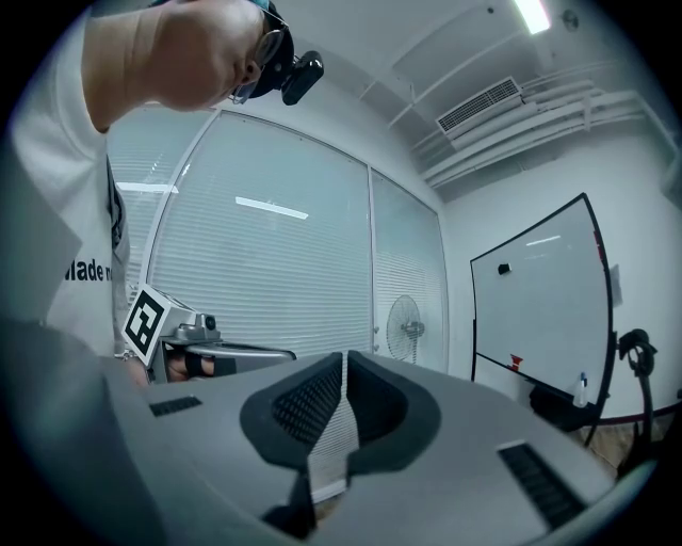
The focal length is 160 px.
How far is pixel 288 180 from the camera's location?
0.791 m

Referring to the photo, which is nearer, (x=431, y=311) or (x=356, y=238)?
(x=356, y=238)

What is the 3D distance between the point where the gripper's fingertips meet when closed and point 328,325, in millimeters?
742

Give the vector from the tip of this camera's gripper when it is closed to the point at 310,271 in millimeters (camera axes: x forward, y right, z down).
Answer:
(697, -175, -81)

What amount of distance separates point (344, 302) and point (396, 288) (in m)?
0.453

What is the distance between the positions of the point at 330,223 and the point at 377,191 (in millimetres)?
570

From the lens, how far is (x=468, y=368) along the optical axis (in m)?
1.392

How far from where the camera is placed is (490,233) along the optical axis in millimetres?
1415

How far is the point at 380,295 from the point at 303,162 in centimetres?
98.6

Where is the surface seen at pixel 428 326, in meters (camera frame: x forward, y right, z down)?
(1.325, 0.744, 0.451)

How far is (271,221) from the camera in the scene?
0.722m

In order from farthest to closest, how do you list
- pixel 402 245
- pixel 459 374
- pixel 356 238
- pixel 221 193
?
pixel 459 374, pixel 402 245, pixel 356 238, pixel 221 193

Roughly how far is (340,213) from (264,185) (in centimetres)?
46.2

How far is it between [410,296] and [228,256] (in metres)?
1.217

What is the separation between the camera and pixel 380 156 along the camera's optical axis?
127.5cm

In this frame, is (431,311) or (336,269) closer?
(336,269)

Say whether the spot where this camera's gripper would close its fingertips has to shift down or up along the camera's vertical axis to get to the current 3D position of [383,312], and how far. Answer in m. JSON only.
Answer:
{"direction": "down", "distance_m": 0.183}

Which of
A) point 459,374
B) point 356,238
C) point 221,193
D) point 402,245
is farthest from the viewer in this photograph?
point 459,374

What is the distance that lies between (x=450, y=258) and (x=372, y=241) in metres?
1.285

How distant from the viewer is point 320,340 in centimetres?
77.8

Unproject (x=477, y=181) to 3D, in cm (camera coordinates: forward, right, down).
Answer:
(151.6, 166.4, -120.6)

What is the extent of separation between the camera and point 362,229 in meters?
1.031

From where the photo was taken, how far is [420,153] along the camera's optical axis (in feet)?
5.636

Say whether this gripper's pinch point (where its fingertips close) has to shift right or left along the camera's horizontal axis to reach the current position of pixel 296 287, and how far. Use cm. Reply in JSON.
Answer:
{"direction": "left", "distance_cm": 23.3}

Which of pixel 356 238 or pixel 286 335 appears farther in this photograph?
pixel 356 238

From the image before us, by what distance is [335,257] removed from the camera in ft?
2.926

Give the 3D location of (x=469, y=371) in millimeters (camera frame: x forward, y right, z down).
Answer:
(1373, 1368, 1054)
